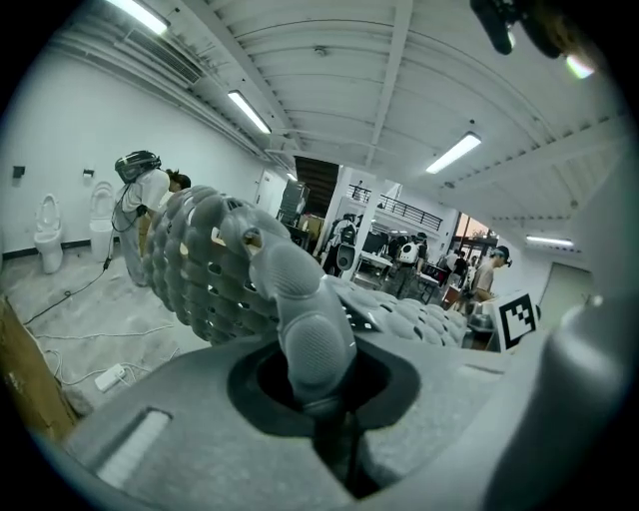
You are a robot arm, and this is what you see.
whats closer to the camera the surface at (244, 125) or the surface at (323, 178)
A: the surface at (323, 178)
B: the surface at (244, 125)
B
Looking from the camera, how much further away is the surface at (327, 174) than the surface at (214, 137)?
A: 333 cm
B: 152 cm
B
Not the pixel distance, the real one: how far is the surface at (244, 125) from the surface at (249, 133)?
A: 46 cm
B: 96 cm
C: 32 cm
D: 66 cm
C
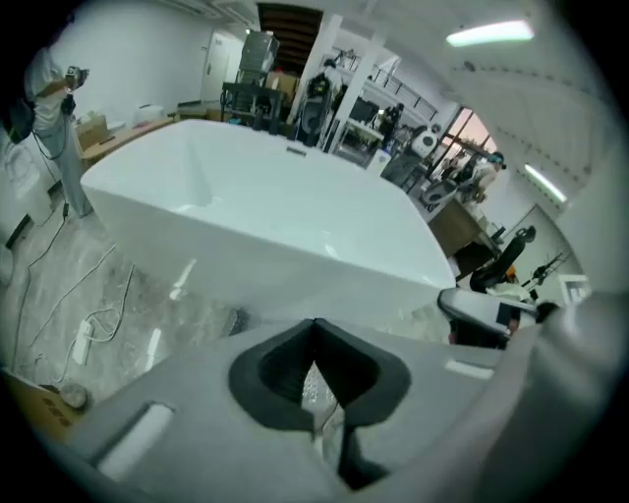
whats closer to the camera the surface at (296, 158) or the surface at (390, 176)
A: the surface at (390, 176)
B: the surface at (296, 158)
B
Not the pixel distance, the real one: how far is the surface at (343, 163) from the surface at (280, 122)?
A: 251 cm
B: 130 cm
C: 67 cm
A
